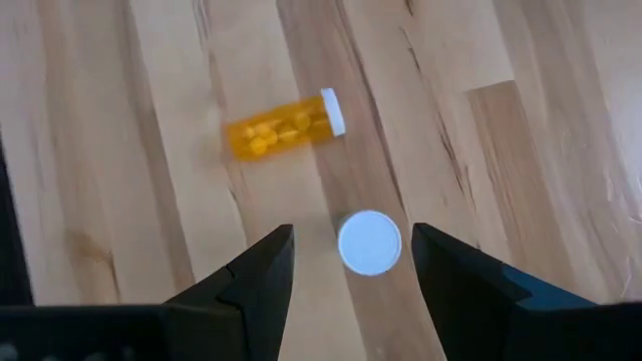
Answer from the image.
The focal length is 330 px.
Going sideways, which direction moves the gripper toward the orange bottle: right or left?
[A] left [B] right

A

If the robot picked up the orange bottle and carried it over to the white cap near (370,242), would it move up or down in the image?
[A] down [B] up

A

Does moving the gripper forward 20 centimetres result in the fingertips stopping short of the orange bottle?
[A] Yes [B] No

B

